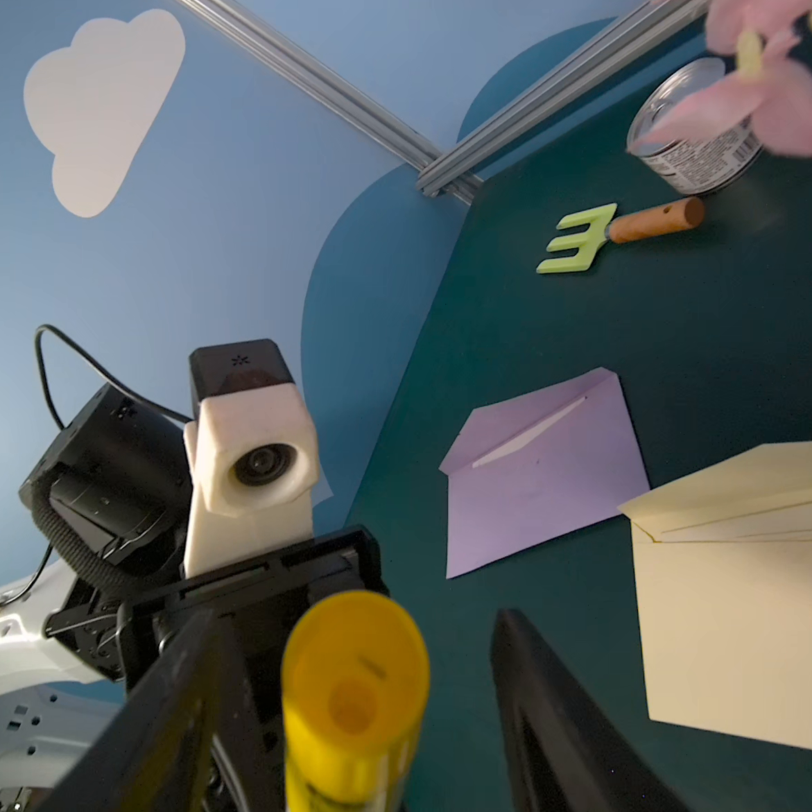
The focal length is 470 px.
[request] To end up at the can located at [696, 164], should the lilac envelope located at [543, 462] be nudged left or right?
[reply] Right
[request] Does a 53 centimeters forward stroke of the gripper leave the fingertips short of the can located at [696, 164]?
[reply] No
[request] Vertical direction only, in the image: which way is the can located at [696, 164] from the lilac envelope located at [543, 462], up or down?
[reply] Up
